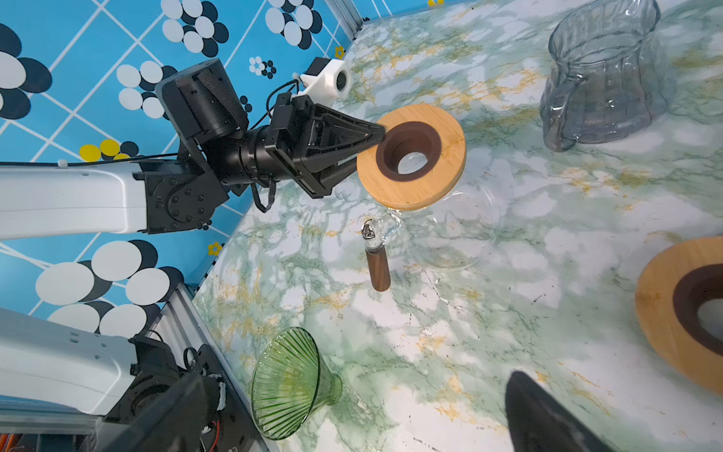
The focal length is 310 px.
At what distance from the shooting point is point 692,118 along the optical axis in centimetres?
28.7

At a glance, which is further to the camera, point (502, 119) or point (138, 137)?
point (138, 137)

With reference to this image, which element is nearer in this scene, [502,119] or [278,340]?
[278,340]

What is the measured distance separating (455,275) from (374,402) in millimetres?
155

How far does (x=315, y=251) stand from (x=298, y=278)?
47 mm

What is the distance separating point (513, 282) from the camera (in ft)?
1.032

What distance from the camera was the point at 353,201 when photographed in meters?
0.492

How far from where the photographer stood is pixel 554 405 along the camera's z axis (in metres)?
0.079

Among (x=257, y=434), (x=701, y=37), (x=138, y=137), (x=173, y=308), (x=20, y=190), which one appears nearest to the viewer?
(x=20, y=190)

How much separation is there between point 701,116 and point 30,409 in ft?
3.330

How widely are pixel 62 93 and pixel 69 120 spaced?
3.9cm

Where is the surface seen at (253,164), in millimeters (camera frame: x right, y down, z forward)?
(-114, -62, 326)

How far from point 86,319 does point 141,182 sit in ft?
1.635

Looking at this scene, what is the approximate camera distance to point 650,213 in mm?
276

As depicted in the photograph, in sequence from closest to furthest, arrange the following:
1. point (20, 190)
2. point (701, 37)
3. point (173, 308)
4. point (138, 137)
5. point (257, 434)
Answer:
point (20, 190) < point (701, 37) < point (257, 434) < point (138, 137) < point (173, 308)

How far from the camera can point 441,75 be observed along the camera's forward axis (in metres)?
0.502

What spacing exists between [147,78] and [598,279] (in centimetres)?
72.1

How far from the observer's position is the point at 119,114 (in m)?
0.537

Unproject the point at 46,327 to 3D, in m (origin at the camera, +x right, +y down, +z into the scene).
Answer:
(-0.319, 0.096, 0.312)

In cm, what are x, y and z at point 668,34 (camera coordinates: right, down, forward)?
(32.8, -19.4, 33.0)

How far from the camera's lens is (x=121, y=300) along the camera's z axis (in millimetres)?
629

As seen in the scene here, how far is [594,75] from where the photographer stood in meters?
0.266
